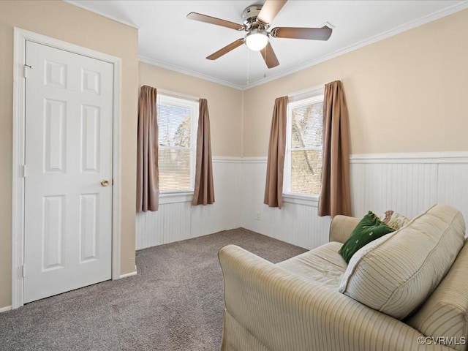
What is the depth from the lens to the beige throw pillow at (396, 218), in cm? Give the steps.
Opposite edges: (382, 215), (404, 225)
Physical size across the view ≈ 18.8 cm
Apparent size = √((404 - 382)² + (225 - 215)²) = 24 px
Focal length ≈ 240 px
Depth = focal length × physical size / apparent size = 240 × 18.8 / 24 = 188.0 cm
